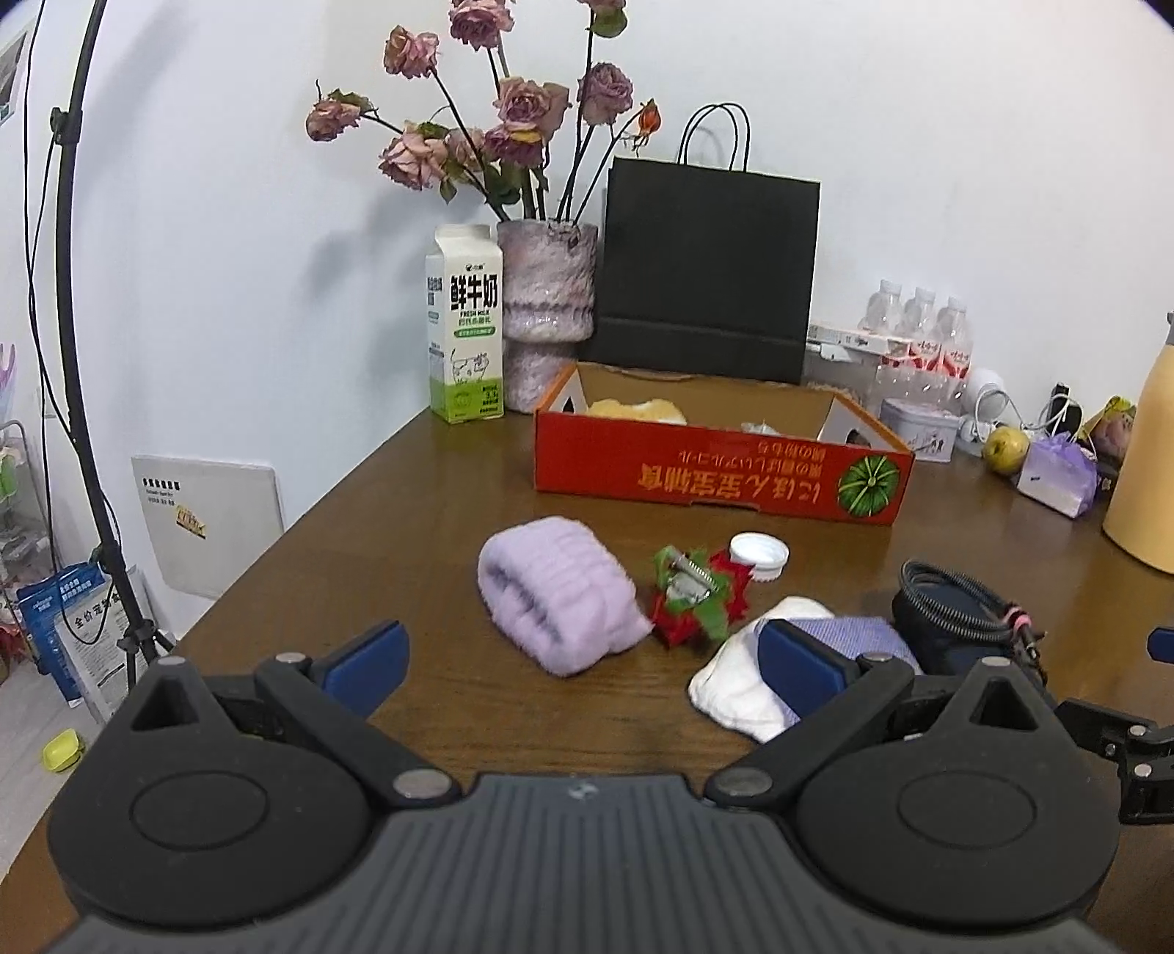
Which direction in the image, down or up, should the white cloth located at 727,690 be moved toward the red cardboard box located at 837,465? Up
To move the white cloth located at 727,690 onto the spot where the white bottle cap located at 768,561 is, which way and how far in camera left/right, up/down and forward/back? 2.2 inches right, 1.8 inches up, 4.3 inches forward
Which horizontal direction should the red cardboard box located at 837,465 be moved so that it is in the centre of the image, not off to one side? Left
Measured against the red cardboard box located at 837,465, does the lilac towel located at 556,591 sit left or right in the frame? Left
